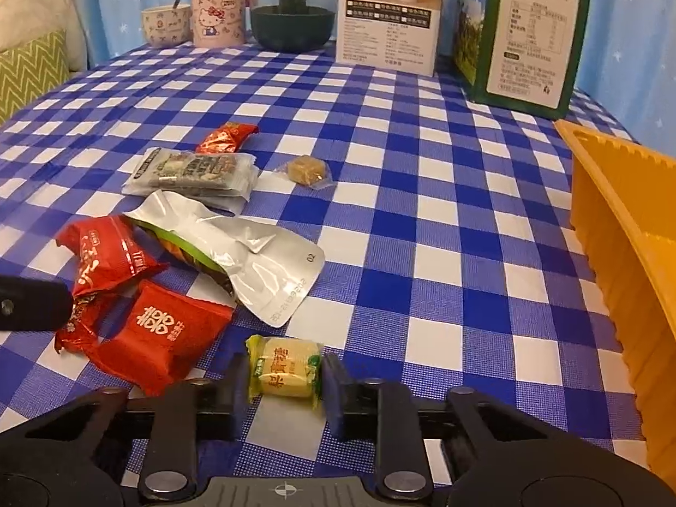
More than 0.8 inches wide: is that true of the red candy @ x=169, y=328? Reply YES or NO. YES
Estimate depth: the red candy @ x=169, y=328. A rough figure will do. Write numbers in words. six inches
